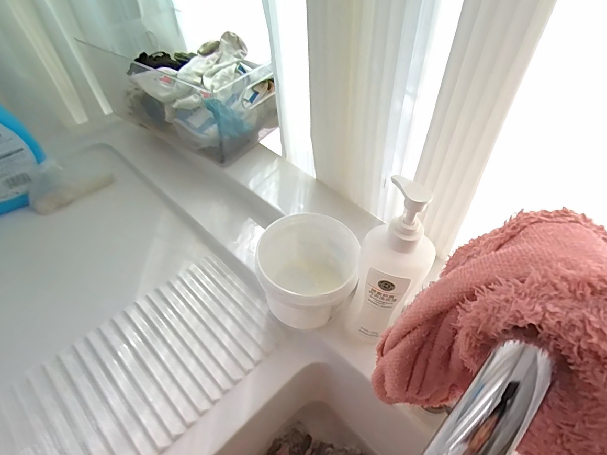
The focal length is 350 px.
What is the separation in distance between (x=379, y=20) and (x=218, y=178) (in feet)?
1.300

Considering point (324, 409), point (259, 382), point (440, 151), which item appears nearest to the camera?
point (440, 151)

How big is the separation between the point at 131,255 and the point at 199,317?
606 millimetres

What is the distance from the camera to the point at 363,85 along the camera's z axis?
384 mm

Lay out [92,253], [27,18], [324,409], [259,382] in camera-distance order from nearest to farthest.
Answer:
[259,382] < [324,409] < [27,18] < [92,253]

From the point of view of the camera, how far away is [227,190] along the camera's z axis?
0.638 m

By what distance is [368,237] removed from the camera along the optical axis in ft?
1.111

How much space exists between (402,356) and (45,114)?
81.6 cm

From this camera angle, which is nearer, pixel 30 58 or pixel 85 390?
pixel 85 390

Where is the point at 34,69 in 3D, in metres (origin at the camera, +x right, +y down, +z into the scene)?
(-0.490, -0.289, 0.638)

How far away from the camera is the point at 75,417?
0.387 m

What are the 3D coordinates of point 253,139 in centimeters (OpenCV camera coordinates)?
(-9.5, -16.7, 66.1)

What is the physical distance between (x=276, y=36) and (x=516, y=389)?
49.2 centimetres

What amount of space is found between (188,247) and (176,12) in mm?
545

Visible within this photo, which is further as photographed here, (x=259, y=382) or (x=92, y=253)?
(x=92, y=253)

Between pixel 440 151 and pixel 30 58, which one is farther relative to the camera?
pixel 30 58

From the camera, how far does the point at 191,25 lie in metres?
0.798

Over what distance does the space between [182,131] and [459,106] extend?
1.474 feet

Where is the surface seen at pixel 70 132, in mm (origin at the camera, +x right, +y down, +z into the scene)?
(-524, -214, 788)

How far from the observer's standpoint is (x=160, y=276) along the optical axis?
51.3cm

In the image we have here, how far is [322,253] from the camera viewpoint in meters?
0.483

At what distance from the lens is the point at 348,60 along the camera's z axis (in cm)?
38.8

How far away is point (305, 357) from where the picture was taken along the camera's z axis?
0.447 m
